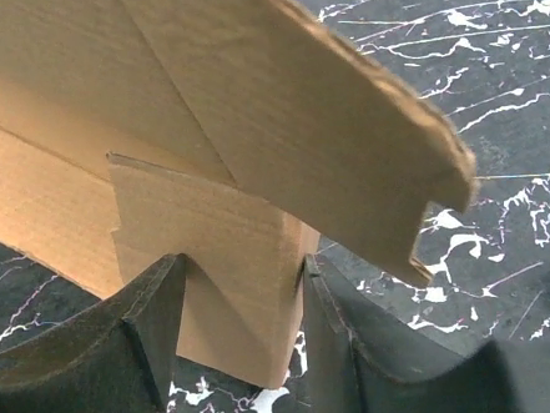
Operator check: the paper box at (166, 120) left or right of TCP?
[A] right [B] left
-> [B] left
